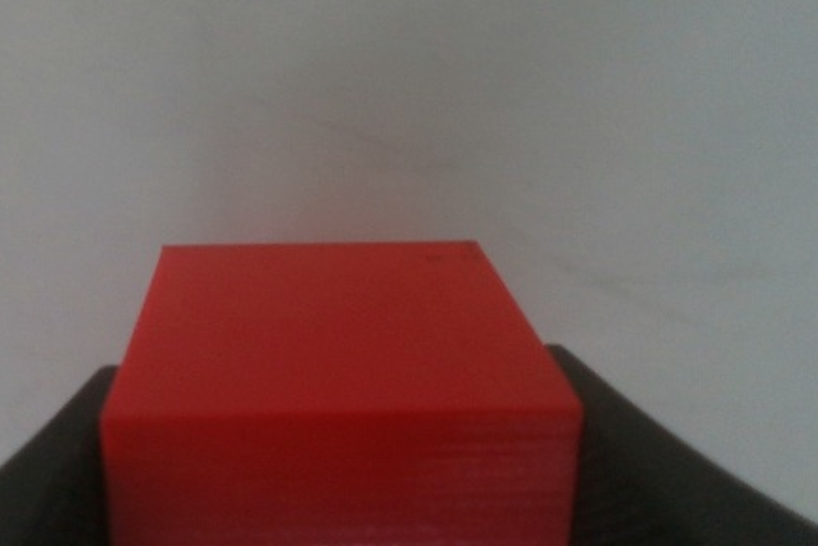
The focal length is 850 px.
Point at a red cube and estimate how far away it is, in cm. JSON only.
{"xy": [344, 410], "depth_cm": 8.9}
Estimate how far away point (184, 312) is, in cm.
11.5
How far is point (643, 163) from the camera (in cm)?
15.9
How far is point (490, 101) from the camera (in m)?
0.155
